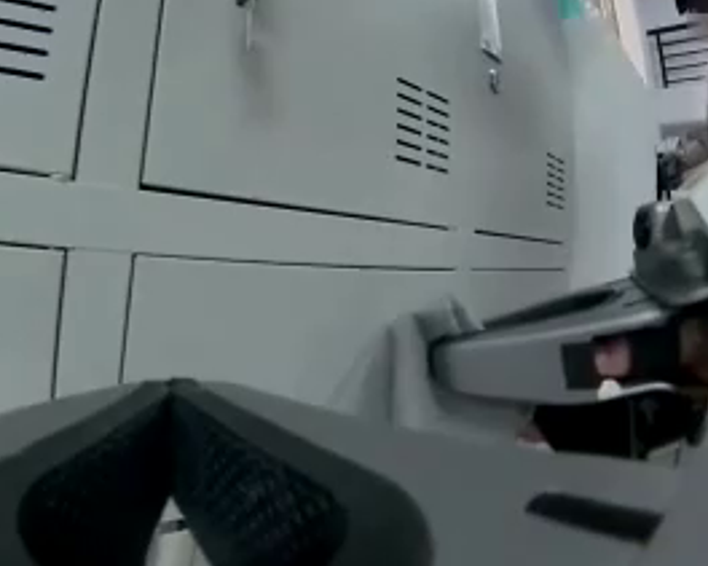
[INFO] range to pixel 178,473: 10.1 centimeters
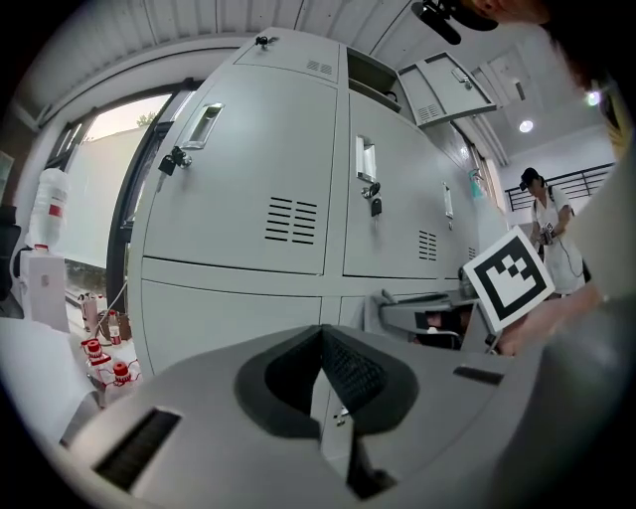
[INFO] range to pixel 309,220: 20.9 centimeters
